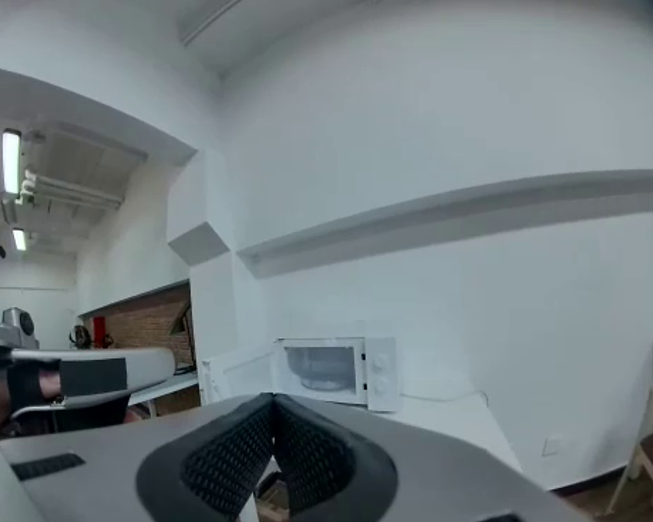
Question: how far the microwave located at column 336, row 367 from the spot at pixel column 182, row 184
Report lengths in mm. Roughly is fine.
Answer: 1318 millimeters

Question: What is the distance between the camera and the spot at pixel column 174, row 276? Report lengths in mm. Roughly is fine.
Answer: 1314 millimeters

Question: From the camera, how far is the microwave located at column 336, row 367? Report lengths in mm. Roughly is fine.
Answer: 831 millimeters

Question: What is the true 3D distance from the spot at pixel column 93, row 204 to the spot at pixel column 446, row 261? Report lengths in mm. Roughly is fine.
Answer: 3703 millimeters

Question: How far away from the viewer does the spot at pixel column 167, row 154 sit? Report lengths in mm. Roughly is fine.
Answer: 1025 millimeters

